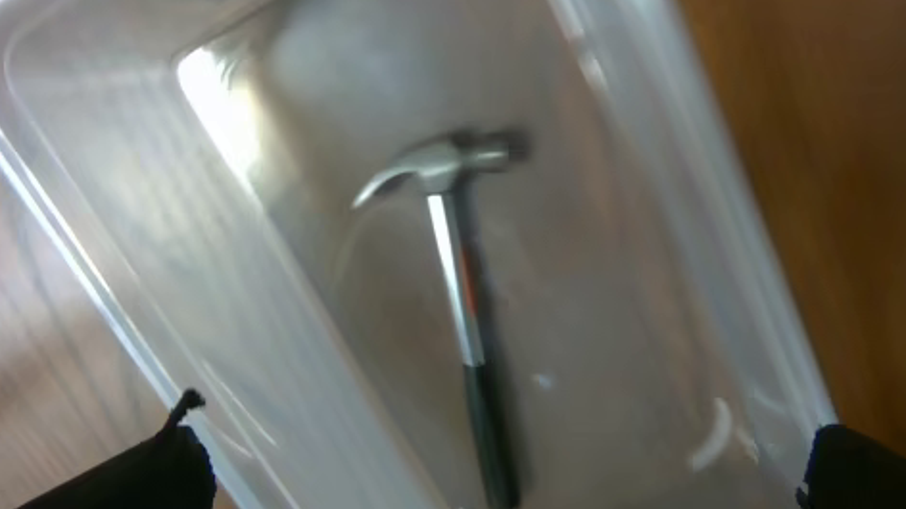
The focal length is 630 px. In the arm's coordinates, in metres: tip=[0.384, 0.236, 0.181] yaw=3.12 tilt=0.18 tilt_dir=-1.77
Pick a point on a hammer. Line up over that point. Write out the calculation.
Hammer: pixel (463, 154)
Spot straight below the gripper: (491, 222)
Offset right in the image ≈ -0.012 m
Offset up in the image ≈ 0.030 m
Image right, in the arm's axes = (cos(yaw), sin(yaw)) = (cos(3.12), sin(3.12)) = (-1.000, 0.022)
Image up, in the arm's axes = (-sin(yaw), cos(yaw)) = (-0.022, -1.000)
Move = offset right * image right + offset up * image up = -0.012 * (-1.000, 0.022) + 0.030 * (-0.022, -1.000) = (0.011, -0.030) m
New position = tip + move = (0.384, 0.236) + (0.011, -0.030) = (0.395, 0.206) m
Distance to move = sqrt(0.011^2 + (-0.030)^2) = 0.032 m
Lined up already (within 0.02 m)? 0.032 >= 0.02, so no
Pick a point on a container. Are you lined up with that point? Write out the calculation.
Container: pixel (204, 62)
Spot straight below the gripper: (491, 222)
Offset right in the image ≈ -0.121 m
Offset up in the image ≈ 0.068 m
Image right, in the arm's axes = (cos(yaw), sin(yaw)) = (cos(3.12), sin(3.12)) = (-1.000, 0.022)
Image up, in the arm's axes = (-sin(yaw), cos(yaw)) = (-0.022, -1.000)
Move = offset right * image right + offset up * image up = -0.121 * (-1.000, 0.022) + 0.068 * (-0.022, -1.000) = (0.120, -0.071) m
New position = tip + move = (0.384, 0.236) + (0.120, -0.071) = (0.504, 0.165) m
Distance to move = sqrt(0.120^2 + (-0.071)^2) = 0.139 m
Lined up (within 0.02 m)? 0.139 >= 0.02, so no
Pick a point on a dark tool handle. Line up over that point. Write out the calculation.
Dark tool handle: pixel (490, 431)
Spot straight below the gripper: (491, 222)
Offset right in the image ≈ -0.001 m
Offset up in the image ≈ -0.103 m
Image right, in the arm's axes = (cos(yaw), sin(yaw)) = (cos(3.12), sin(3.12)) = (-1.000, 0.022)
Image up, in the arm's axes = (-sin(yaw), cos(yaw)) = (-0.022, -1.000)
Move = offset right * image right + offset up * image up = -0.001 * (-1.000, 0.022) + (-0.103) * (-0.022, -1.000) = (0.003, 0.103) m
New position = tip + move = (0.384, 0.236) + (0.003, 0.103) = (0.387, 0.339) m
Distance to move = sqrt(0.003^2 + 0.103^2) = 0.103 m
Lined up already (within 0.02 m)? 0.103 >= 0.02, so no
